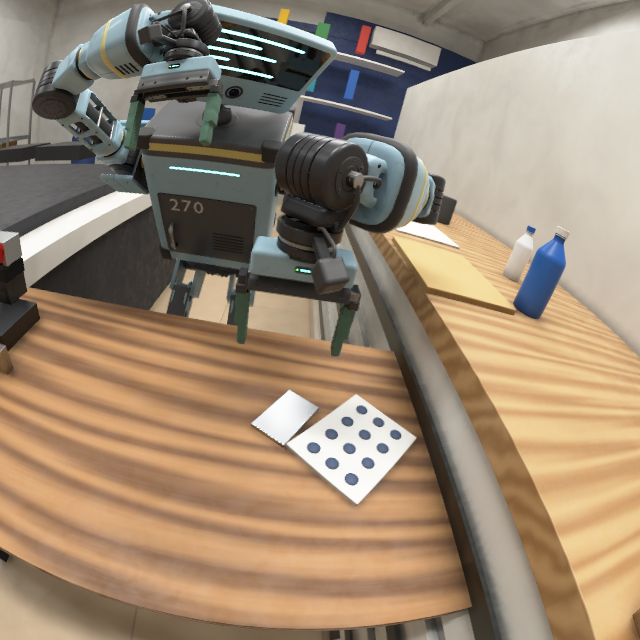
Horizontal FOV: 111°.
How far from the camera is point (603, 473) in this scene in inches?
10.82

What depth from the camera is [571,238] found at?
104.6cm

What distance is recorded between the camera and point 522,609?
0.203 m

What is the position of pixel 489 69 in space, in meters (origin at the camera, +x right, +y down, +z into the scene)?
(1.183, -1.748, 1.613)

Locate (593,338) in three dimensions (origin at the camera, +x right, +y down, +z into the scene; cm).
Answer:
(74.7, 5.1, 68.1)

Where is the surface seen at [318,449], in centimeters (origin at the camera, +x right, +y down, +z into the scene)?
(-0.2, 18.0, 43.5)

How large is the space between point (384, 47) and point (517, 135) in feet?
13.058

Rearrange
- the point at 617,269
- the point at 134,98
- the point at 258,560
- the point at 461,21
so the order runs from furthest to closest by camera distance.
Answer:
the point at 461,21, the point at 617,269, the point at 134,98, the point at 258,560

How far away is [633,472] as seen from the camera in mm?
277

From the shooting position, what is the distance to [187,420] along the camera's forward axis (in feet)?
1.420

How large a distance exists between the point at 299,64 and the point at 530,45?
4972mm

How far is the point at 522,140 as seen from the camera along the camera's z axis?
53.31 inches

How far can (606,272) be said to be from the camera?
0.861 meters

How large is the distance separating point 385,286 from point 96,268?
3.987ft

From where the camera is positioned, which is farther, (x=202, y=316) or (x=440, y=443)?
(x=202, y=316)

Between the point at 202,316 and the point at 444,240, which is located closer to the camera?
the point at 444,240

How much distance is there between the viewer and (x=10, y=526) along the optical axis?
0.204m

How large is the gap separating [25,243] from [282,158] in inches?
41.92

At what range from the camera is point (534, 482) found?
0.260 metres

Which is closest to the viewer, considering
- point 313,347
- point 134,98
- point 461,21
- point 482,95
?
point 134,98

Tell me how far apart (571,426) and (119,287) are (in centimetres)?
181.8

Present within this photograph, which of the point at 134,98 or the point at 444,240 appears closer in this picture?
the point at 134,98

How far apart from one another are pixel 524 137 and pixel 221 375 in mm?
1839
